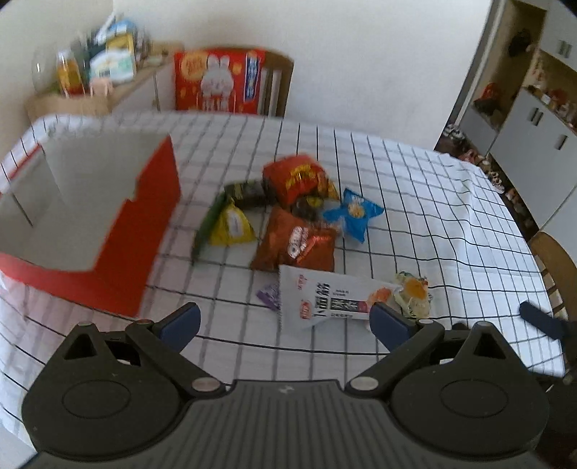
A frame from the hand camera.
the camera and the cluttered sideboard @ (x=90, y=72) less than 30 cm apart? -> No.
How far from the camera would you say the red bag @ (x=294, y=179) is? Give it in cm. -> It's 35.2 cm away.
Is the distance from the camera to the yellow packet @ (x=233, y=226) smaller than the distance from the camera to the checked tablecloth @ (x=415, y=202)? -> Yes.
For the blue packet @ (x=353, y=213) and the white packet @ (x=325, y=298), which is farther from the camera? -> The blue packet lies farther out.
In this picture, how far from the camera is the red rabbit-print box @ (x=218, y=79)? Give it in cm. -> About 87.0 cm.
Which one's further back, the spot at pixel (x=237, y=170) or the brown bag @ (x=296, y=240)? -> The farther one is the spot at pixel (x=237, y=170).
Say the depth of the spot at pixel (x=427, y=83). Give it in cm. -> Estimated at 95.4 cm.
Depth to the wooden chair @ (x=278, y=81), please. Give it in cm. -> 95.8 cm or so.
